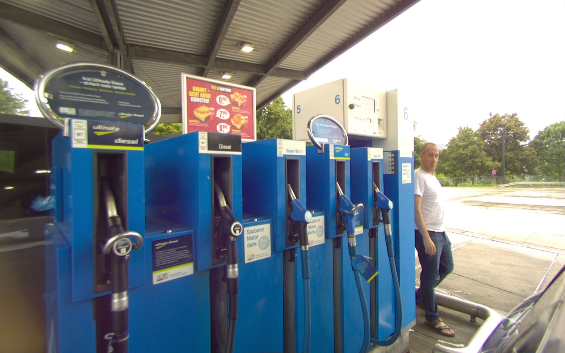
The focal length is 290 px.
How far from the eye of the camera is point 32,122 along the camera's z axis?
1.92m

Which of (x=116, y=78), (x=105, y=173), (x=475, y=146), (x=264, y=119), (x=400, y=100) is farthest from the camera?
(x=475, y=146)

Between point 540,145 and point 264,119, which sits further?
point 540,145

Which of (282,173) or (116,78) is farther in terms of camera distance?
(282,173)

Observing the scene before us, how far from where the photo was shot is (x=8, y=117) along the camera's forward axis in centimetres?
185

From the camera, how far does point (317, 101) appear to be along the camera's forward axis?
205 cm

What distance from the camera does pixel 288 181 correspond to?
2.04m

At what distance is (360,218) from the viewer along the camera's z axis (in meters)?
10.0

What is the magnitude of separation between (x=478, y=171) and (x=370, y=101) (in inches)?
2226

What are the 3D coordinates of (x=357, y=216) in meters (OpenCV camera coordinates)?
(2.82, 1.51, 10.42)

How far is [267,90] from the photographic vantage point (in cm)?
161

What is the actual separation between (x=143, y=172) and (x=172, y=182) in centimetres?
104

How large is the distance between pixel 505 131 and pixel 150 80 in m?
60.0

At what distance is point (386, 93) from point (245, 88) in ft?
3.61

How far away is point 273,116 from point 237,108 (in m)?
0.23

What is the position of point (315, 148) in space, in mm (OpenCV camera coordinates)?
(211, -137, 1692)

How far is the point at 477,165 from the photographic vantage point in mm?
48364

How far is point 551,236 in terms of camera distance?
7029 millimetres

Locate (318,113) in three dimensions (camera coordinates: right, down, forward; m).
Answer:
(0.24, -0.34, 1.74)

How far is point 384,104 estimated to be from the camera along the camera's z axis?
209cm

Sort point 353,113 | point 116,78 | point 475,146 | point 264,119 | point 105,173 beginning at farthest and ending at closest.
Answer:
point 475,146, point 353,113, point 264,119, point 105,173, point 116,78

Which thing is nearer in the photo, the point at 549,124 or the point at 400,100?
the point at 400,100

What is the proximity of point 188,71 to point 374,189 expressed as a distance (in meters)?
1.68
